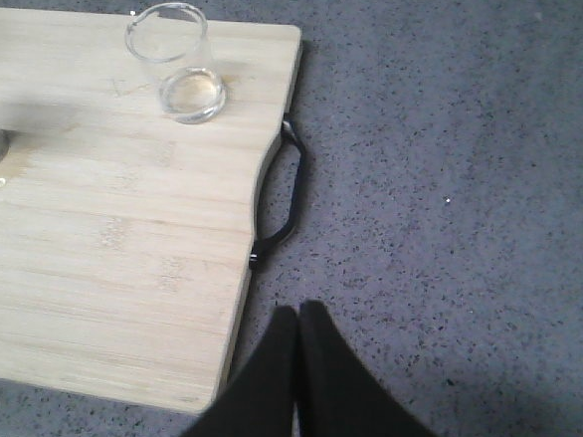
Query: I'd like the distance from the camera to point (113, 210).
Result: Roughly 0.304 meters
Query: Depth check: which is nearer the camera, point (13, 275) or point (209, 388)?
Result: Point (209, 388)
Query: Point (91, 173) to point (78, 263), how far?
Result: Roughly 0.063 meters
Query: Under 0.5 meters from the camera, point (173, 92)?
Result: Yes
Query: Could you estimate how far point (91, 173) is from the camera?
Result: Roughly 0.319 meters
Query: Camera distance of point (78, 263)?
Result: Roughly 0.289 meters
